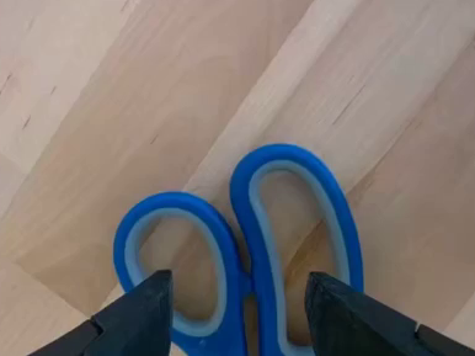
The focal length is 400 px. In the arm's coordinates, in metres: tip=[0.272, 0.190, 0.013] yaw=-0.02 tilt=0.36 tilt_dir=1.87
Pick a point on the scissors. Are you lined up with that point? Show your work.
Scissors: pixel (211, 339)
Going straight down, the gripper lands at: (239, 284)
Gap right in the image ≈ -0.009 m
Gap up in the image ≈ -0.017 m
Image right, in the arm's axes = (cos(yaw), sin(yaw)) = (cos(-0.02), sin(-0.02)) = (1.000, -0.020)
Image up, in the arm's axes = (-sin(yaw), cos(yaw)) = (0.020, 1.000)
Move = gap right * image right + gap up * image up = -0.009 * (1.000, -0.020) + (-0.017) * (0.020, 1.000) = (-0.009, -0.017) m
Goal = tip + move = (0.272, 0.190) + (-0.009, -0.017) = (0.263, 0.173) m
Length of the move = sqrt((-0.009)^2 + (-0.017)^2) = 0.019 m
Lined up (within 0.02 m)? 0.019 < 0.02, so yes
